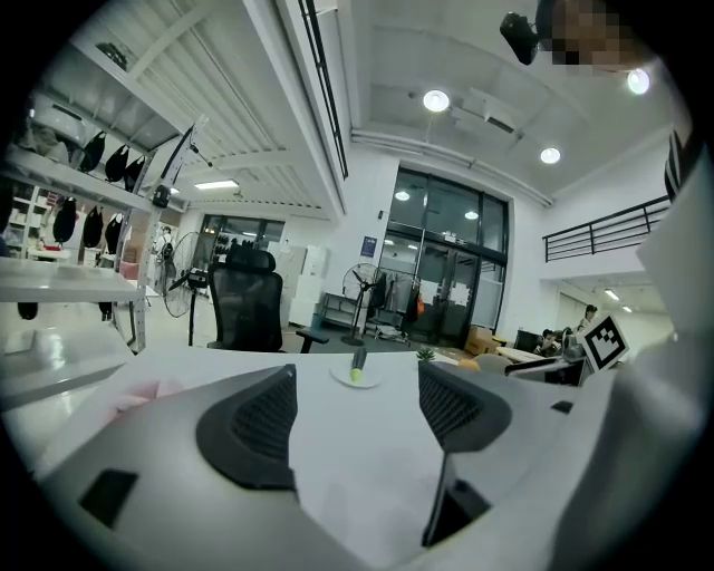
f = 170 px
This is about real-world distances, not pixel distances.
The straight-line distance between the spot at pixel (369, 177) and the spot at pixel (384, 340) is three hundred seventy-three centimetres.
From the spot at pixel (363, 327) to the spot at pixel (421, 316) it is one hundred thirty-seven centimetres.
In this image, the depth of the spot at pixel (421, 316) is roughly three hundred sixty-six centimetres.
When the spot at pixel (276, 190) and the spot at pixel (219, 297) are compared by camera distance, the farther is the spot at pixel (276, 190).
Along the camera's viewing axis, the spot at pixel (384, 340) is three hundred twenty-nine centimetres out.
Taking depth into account, the spot at pixel (219, 297) and the spot at pixel (483, 231) are five hundred thirty centimetres apart.
From the viewpoint of this photo, the spot at pixel (363, 327) is three hundred forty-two centimetres away.
